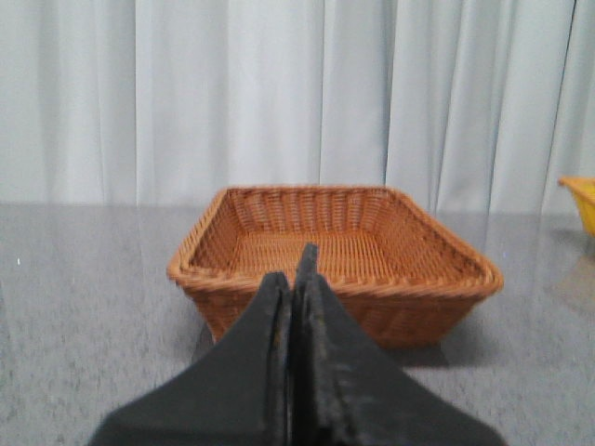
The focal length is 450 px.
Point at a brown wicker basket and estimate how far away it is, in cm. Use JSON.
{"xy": [221, 262], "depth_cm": 44.6}
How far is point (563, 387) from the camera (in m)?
0.31
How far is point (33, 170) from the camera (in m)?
0.79
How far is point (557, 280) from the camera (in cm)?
50.2
